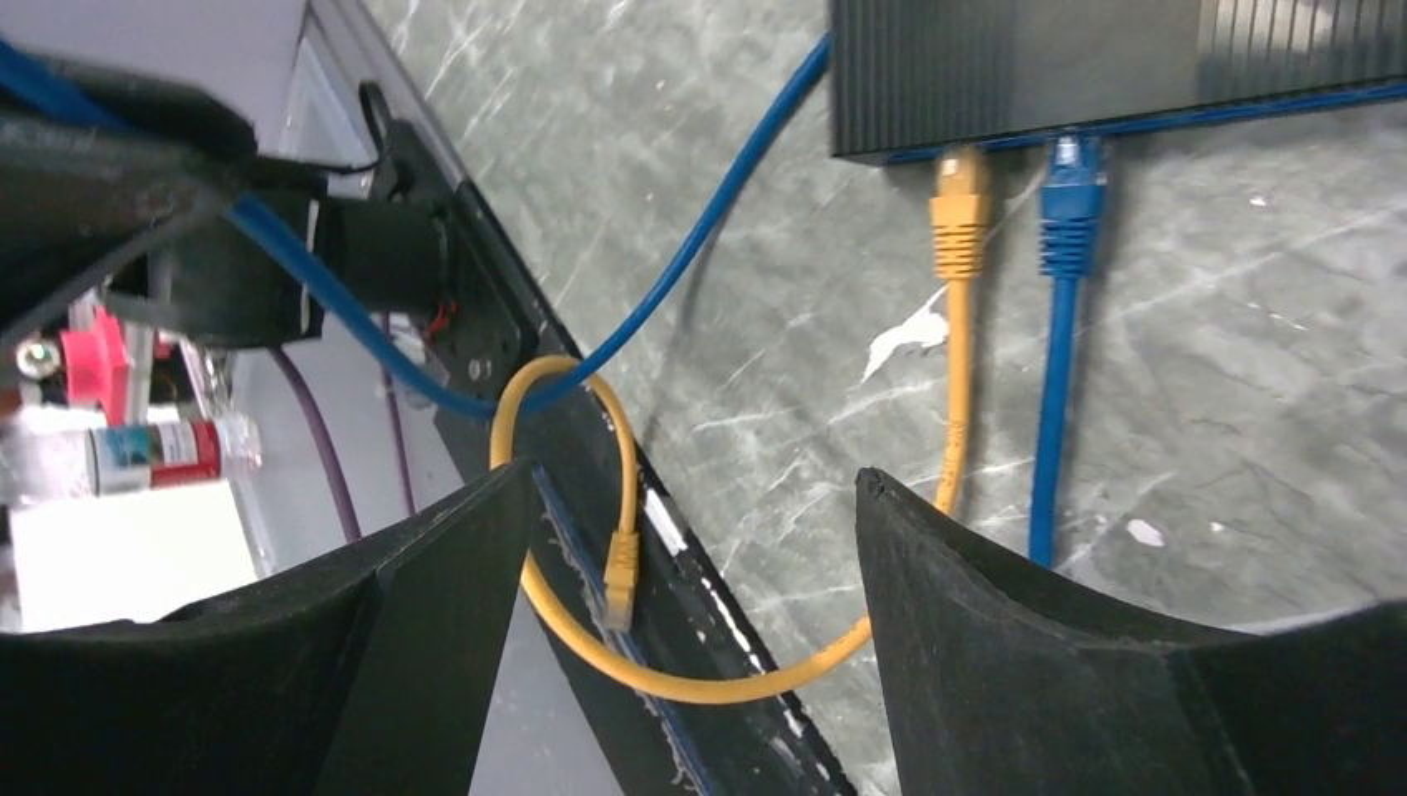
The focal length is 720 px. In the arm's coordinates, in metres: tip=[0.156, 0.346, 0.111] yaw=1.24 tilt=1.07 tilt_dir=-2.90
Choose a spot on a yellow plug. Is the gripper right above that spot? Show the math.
Yellow plug: pixel (623, 556)
Where the gripper would land: (927, 446)
Error right in the picture ≈ -0.137 m
Error up in the picture ≈ -0.057 m
Picture right, in the arm's axes = (cos(yaw), sin(yaw)) = (cos(1.24), sin(1.24)) = (0.325, 0.946)
Picture up, in the arm's axes = (-sin(yaw), cos(yaw)) = (-0.946, 0.325)
Move = error right * picture right + error up * picture up = -0.137 * (0.325, 0.946) + (-0.057) * (-0.946, 0.325) = (0.009, -0.148) m
Target = tip + move = (0.156, 0.346) + (0.009, -0.148) = (0.165, 0.198) m
Length of the move = sqrt(0.009^2 + (-0.148)^2) = 0.148 m
Lined up (within 0.02 m)? 0.148 >= 0.02, so no
